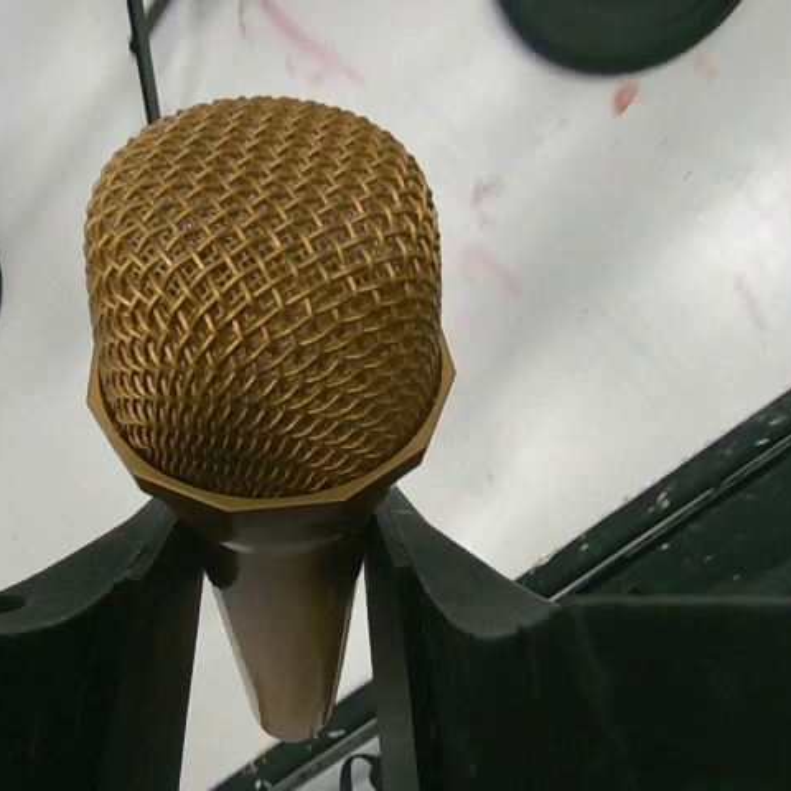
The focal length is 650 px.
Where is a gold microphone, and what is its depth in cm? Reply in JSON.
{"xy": [272, 371], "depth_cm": 7.3}
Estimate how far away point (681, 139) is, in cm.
29.7
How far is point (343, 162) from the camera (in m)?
0.075
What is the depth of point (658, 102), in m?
0.295
